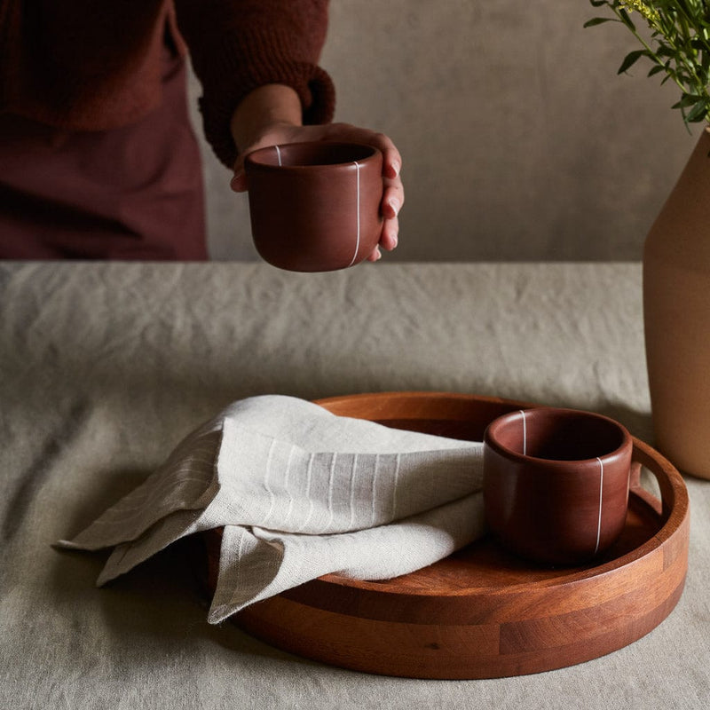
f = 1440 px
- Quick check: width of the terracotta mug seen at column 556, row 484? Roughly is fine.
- 89 millimeters
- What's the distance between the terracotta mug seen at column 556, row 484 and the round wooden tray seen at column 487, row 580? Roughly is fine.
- 78 millimeters
